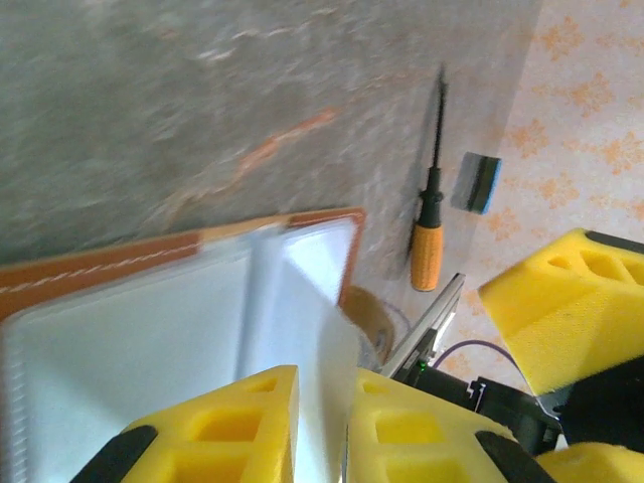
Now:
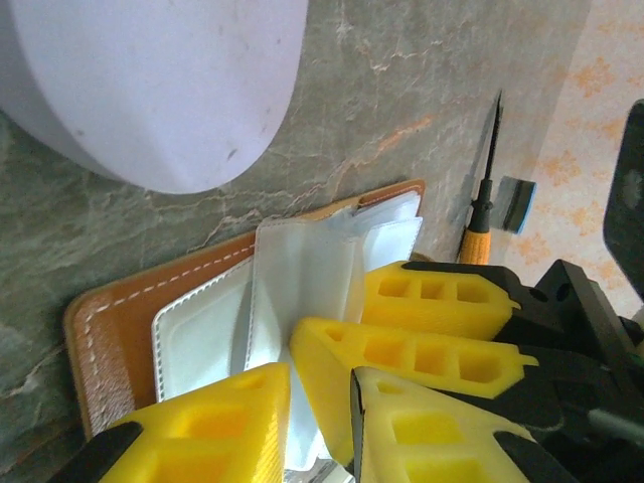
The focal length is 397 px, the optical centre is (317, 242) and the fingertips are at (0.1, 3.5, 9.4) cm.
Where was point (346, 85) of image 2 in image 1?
[141, 89]
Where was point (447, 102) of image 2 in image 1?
[359, 87]
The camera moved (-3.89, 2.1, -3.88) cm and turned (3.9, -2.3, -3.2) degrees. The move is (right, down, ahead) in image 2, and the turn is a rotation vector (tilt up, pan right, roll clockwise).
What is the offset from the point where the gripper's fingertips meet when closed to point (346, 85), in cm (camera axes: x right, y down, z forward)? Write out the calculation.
In image 1: (141, 89)
Lens distortion: small
Without the rotation = (141, 89) rotated by (-3.9, 2.3, 3.2) degrees = (171, 113)
Parallax in x = 171 − 346 = -175 px
Pixels from centre = 171 − 317 = -146 px
Depth = (focal length × move right − pixels from centre × move ahead) / parallax = (397 × (-3.89) − (-146) × (-3.88)) / (-175) = (-1544.33 − 566.48) / (-175) = -2110.81 / (-175) = 12.1 cm
Right of the camera = (x − centre x) × depth / focal length = (346 − 317) × 12.1 / 397 = 0.9 cm
Down from the camera = (y − centre y) × depth / focal length = (85 − 242) × 12.1 / 397 = -4.8 cm
From the fingertips = (right, down, depth) − fingertips = (0.9, -4.8, 12.1) − (0.1, 3.5, 9.4) = (0.8, -8.3, 2.7) cm
Between the fingers? no
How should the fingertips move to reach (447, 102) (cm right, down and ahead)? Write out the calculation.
In image 1: (359, 87)
Lens distortion: small
Without the rotation = (359, 87) rotated by (-3.9, 2.3, 3.2) degrees = (382, 120)
Parallax in x = 382 − 447 = -65 px
Pixels from centre = 382 − 317 = 65 px
Depth = (focal length × move right − pixels from centre × move ahead) / parallax = (397 × (-3.89) − 65 × (-3.88)) / (-65) = (-1544.33 − (-252.2)) / (-65) = -1292.13 / (-65) = 19.9 cm
Right of the camera = (x − centre x) × depth / focal length = (447 − 317) × 19.9 / 397 = 6.5 cm
Down from the camera = (y − centre y) × depth / focal length = (102 − 242) × 19.9 / 397 = -7.0 cm
From the fingertips = (right, down, depth) − fingertips = (6.5, -7.0, 19.9) − (0.1, 3.5, 9.4) = (6.4, -10.5, 10.5) cm
Between the fingers? no
